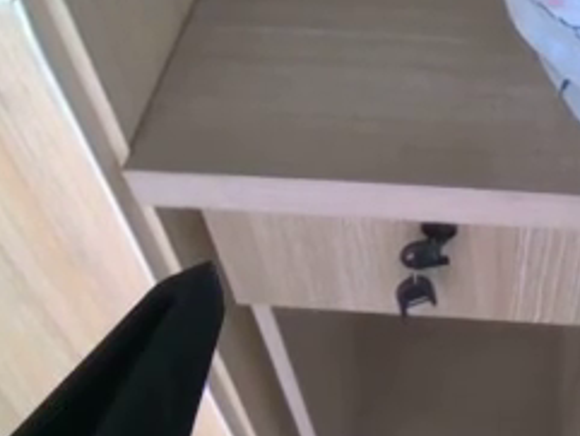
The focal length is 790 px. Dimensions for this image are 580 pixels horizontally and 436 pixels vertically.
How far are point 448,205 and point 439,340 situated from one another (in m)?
0.614

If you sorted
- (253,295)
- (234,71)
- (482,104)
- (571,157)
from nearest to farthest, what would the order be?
(571,157) → (482,104) → (234,71) → (253,295)

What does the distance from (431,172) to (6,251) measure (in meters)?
0.284

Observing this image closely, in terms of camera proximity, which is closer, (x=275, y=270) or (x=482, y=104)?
(x=482, y=104)

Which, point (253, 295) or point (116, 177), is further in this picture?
point (253, 295)

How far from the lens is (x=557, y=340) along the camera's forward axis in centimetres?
99.7

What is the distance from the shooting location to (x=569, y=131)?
0.455 meters

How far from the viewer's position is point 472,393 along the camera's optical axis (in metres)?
0.973

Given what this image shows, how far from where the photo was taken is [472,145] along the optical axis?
0.457m

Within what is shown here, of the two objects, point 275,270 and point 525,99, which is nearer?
point 525,99

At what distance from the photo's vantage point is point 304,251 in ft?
1.704

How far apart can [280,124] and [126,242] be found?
0.122m

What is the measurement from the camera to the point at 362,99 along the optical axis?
0.496 m

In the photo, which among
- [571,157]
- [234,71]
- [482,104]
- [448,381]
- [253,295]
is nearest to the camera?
[571,157]

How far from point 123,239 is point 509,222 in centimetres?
23.7

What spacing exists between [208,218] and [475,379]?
0.584 m

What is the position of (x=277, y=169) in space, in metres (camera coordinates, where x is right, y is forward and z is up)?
(-0.004, 0.466, 0.026)

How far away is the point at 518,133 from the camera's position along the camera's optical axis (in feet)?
1.507

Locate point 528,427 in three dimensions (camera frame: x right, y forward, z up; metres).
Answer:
(0.292, 0.932, -0.257)

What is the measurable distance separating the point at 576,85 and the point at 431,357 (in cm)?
63.9

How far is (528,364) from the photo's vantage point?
0.985 m

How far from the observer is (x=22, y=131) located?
0.470 metres

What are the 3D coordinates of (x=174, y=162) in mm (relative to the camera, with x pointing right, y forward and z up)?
(-62, 481, 29)
